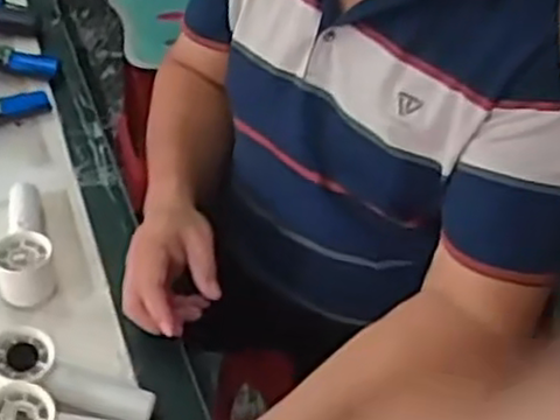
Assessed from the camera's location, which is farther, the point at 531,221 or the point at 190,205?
the point at 190,205

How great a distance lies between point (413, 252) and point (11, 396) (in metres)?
0.389

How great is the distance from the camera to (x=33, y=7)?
1064 mm

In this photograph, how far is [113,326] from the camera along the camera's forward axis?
767mm

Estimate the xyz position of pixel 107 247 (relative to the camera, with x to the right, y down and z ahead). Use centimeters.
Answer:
(-17.9, 4.0, 83.8)

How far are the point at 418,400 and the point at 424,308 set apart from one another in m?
0.075

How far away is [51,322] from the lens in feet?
2.476

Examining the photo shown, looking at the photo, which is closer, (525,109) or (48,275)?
(525,109)

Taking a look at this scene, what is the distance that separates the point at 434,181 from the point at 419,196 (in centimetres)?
2.3

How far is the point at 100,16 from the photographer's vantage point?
218.9 cm

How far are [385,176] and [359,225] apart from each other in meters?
0.071

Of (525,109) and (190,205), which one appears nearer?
(525,109)

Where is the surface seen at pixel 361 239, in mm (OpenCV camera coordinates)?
(76, 28, 799)

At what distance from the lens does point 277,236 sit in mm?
842

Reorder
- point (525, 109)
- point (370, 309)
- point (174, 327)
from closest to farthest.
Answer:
point (525, 109), point (174, 327), point (370, 309)

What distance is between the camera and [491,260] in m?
0.674

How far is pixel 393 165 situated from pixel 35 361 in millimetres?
355

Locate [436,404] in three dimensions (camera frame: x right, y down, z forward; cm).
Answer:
(11.8, 14.8, 65.2)

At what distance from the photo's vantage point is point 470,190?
67.0 cm

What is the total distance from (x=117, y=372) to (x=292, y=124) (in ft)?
0.946

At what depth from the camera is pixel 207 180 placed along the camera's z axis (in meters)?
0.832

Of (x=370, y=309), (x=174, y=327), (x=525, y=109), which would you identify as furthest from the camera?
(x=370, y=309)

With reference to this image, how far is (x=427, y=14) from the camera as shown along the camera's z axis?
68.0cm
